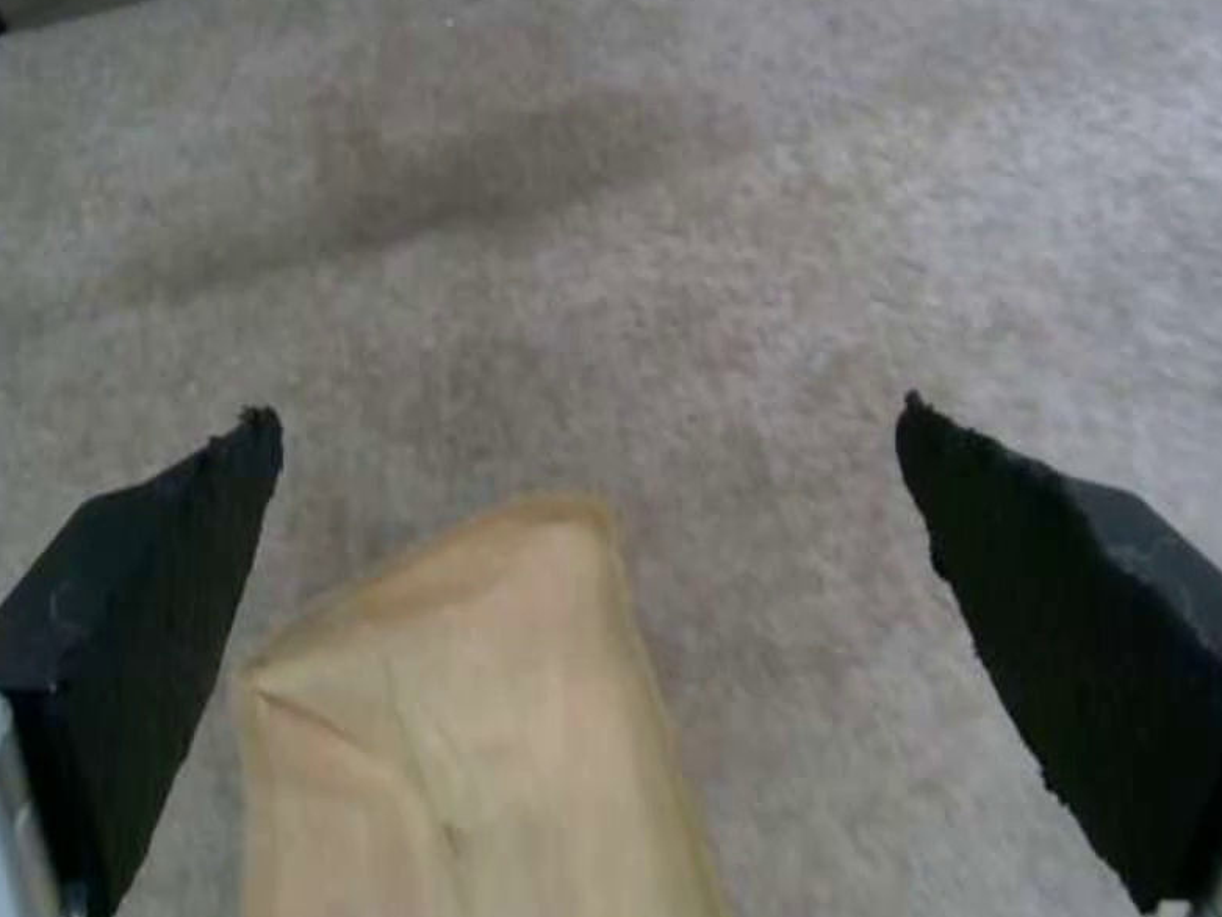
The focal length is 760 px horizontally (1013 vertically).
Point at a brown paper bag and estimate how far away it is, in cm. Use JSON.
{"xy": [462, 770], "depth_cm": 17.2}
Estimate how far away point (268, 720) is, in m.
0.182
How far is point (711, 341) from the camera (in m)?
0.328
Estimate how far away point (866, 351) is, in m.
0.312
